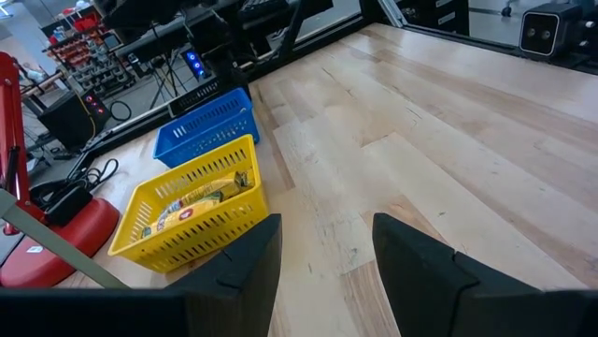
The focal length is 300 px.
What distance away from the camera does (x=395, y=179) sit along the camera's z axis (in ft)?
0.957

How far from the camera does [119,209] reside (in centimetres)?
46.1

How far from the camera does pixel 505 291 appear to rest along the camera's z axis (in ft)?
0.186

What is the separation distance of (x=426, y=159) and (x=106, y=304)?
0.986 ft

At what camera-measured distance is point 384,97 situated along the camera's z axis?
0.419 metres

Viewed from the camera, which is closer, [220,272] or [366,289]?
[220,272]

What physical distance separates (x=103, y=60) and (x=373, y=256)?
6.240 meters

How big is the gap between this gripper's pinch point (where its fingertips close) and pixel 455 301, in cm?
5.4

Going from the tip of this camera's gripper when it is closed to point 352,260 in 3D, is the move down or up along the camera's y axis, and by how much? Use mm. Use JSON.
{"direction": "down", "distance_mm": 52}

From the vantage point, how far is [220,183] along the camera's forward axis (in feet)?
1.044

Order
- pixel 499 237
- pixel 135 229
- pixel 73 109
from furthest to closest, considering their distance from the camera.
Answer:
pixel 73 109, pixel 135 229, pixel 499 237

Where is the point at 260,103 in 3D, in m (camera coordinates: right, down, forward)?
(-0.079, -0.129, 0.575)

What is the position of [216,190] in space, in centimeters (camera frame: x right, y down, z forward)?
(-8.9, 2.0, 31.4)

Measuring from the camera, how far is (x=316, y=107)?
0.476 m

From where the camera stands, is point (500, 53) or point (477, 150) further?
point (500, 53)

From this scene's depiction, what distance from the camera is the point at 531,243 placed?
0.200m

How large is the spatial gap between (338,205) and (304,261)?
6.6 cm

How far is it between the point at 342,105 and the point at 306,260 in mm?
263

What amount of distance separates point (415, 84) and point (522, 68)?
4.81 inches

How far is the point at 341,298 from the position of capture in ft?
0.722

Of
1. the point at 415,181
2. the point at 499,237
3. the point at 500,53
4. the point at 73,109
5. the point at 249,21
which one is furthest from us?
the point at 73,109

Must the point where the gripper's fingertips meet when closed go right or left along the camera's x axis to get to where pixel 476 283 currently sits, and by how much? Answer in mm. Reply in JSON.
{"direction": "right", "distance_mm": 25}

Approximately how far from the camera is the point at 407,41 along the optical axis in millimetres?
545

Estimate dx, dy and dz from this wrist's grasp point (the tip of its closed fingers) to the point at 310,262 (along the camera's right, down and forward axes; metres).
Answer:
(-0.003, 0.057, 0.145)

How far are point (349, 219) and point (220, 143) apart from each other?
237 millimetres

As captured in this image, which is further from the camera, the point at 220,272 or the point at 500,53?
the point at 500,53

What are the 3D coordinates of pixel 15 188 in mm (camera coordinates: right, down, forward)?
(-377, 22, 394)
